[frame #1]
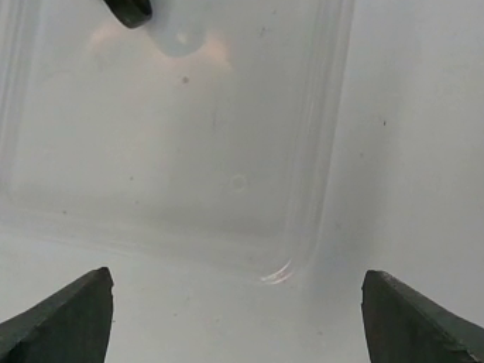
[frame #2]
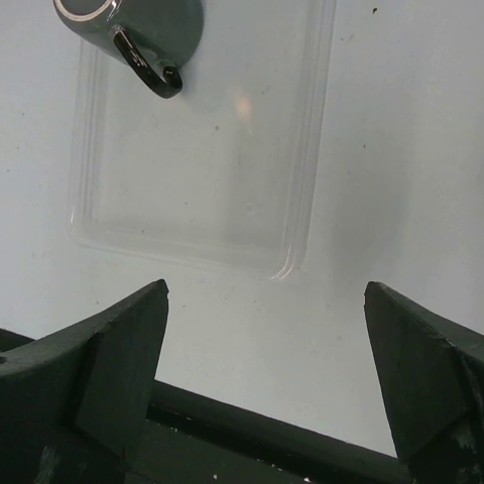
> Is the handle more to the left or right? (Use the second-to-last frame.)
left
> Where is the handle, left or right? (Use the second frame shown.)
left
